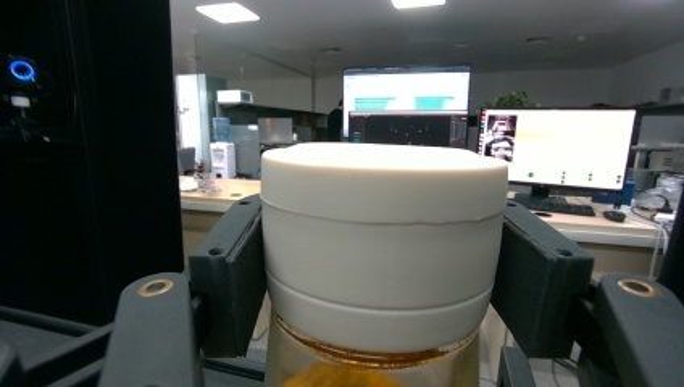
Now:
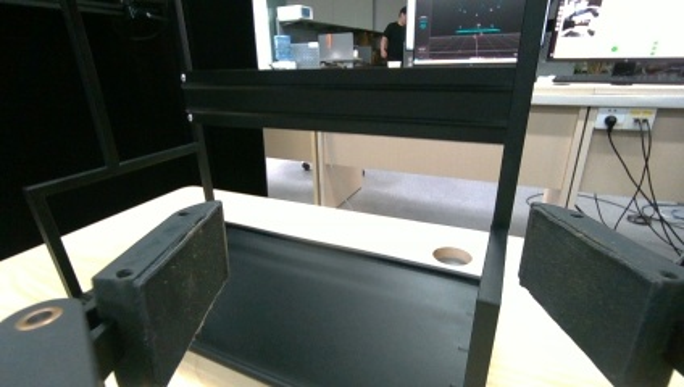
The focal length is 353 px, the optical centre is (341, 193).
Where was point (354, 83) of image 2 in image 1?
out of view
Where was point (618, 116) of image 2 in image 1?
hidden
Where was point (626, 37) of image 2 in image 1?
[540, 165]
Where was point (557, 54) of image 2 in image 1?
hidden
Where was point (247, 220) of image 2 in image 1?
out of view
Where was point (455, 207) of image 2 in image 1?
hidden
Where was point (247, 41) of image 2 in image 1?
[167, 164]
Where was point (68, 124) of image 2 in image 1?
out of view
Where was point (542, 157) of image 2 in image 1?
hidden
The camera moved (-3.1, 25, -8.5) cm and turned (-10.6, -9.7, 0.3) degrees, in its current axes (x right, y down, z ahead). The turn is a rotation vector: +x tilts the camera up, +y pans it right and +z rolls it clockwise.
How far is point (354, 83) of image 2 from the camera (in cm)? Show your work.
Same point in image 1: out of view, so can't triangulate
Depth by eye ≈ 30.1 cm
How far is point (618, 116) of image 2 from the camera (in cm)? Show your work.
Same point in image 1: hidden, so can't triangulate
Depth by eye ≈ 123.0 cm
